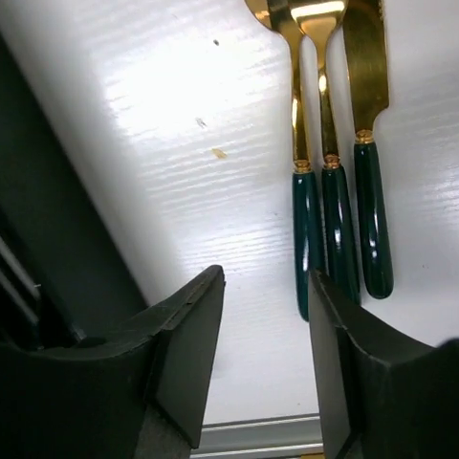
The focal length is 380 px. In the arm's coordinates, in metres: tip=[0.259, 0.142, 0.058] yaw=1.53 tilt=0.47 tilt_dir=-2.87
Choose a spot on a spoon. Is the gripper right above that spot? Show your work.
Spoon: at (273, 14)
Going straight down, the gripper lands at: (282, 227)
Error right in the image ≈ -0.003 m
Error up in the image ≈ 0.094 m
Image right, in the arm's axes = (cos(yaw), sin(yaw)) = (cos(1.53), sin(1.53)) = (0.041, 0.999)
Image up, in the arm's axes = (-sin(yaw), cos(yaw)) = (-0.999, 0.041)
Move = error right × image right + error up × image up = -0.003 × (0.041, 0.999) + 0.094 × (-0.999, 0.041) = (-0.094, 0.001) m
Target = tip + move = (0.259, 0.142) + (-0.094, 0.001) = (0.165, 0.143) m
Length of the move = √((-0.094)² + 0.001²) = 0.094 m
Lined up (within 0.02 m)? 0.094 ≥ 0.02, so no
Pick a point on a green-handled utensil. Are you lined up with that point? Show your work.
Green-handled utensil: at (362, 23)
Going straight down, the gripper lands at: (282, 227)
Error right in the image ≈ 0.032 m
Error up in the image ≈ 0.091 m
Image right, in the arm's axes = (cos(yaw), sin(yaw)) = (cos(1.53), sin(1.53)) = (0.041, 0.999)
Image up, in the arm's axes = (-sin(yaw), cos(yaw)) = (-0.999, 0.041)
Move = error right × image right + error up × image up = 0.032 × (0.041, 0.999) + 0.091 × (-0.999, 0.041) = (-0.090, 0.036) m
Target = tip + move = (0.259, 0.142) + (-0.090, 0.036) = (0.169, 0.178) m
Length of the move = √((-0.090)² + 0.036²) = 0.097 m
Lined up (within 0.02 m)? 0.097 ≥ 0.02, so no
